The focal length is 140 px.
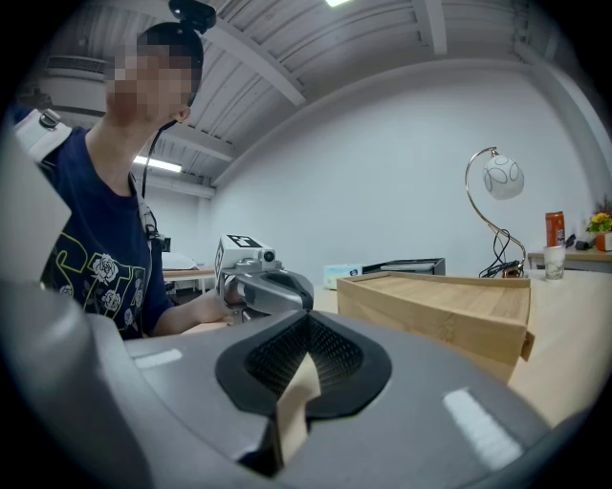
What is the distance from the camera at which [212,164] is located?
8.177 ft

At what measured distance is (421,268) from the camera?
0.30 m

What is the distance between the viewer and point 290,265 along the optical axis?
1.39 meters

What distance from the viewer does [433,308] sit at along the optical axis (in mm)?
78

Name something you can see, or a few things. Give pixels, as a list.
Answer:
- box (439, 307)

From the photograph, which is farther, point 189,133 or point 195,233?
point 195,233

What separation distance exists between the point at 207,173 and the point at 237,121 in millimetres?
1663

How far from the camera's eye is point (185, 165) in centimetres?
232.3

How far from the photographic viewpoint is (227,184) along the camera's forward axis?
7.510ft

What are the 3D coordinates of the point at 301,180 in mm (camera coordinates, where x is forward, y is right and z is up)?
(1327, -52, 584)

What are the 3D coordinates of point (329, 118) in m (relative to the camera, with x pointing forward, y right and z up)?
(1.155, 0.218, 1.204)

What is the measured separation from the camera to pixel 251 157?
1881 mm

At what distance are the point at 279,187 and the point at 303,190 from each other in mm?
339

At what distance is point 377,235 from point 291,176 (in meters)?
1.02

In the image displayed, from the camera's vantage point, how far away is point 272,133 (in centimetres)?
160.6

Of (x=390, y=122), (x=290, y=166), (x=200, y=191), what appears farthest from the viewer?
(x=200, y=191)

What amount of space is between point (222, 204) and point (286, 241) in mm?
1755

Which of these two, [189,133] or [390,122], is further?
[189,133]
